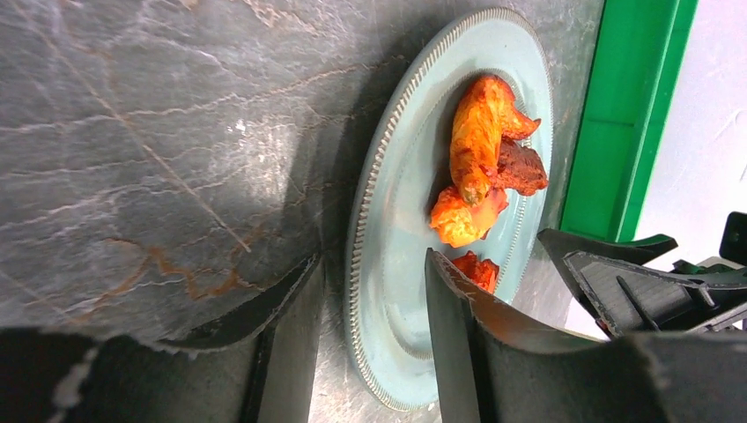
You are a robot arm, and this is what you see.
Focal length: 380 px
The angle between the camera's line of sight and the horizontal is 38°.
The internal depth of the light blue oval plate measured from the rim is 1.5 cm.
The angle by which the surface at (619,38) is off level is 81°.
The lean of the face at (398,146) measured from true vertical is 75°.
